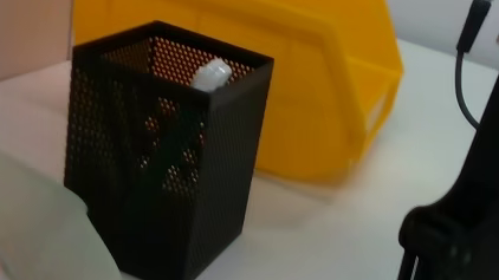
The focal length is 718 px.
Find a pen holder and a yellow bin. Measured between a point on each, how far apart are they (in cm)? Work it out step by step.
Pen holder: pixel (166, 173), depth ≈ 33.7 cm
Yellow bin: pixel (276, 18), depth ≈ 43.8 cm
Gap in the image plane ≈ 10.0 cm
Depth gap = 43.8 − 33.7 = 10.1 cm
Distance = √(gap in the image plane² + depth gap²) = √(10.0² + 10.1²) = 14.2 cm
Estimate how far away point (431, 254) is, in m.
0.266
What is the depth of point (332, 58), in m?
0.440
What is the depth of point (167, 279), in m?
0.358
